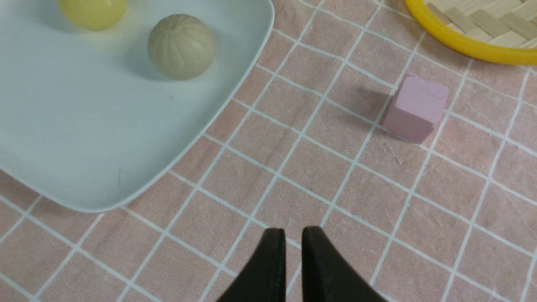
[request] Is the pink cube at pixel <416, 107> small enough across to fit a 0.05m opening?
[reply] Yes.
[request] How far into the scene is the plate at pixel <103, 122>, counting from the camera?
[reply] The distance from the camera to the plate at pixel <103, 122> is 30.9cm.
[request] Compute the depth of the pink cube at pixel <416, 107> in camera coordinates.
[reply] The depth of the pink cube at pixel <416, 107> is 28.3cm.
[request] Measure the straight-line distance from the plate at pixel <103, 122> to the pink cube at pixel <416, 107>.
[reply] The real-world distance between the plate at pixel <103, 122> and the pink cube at pixel <416, 107> is approximately 24.6cm.
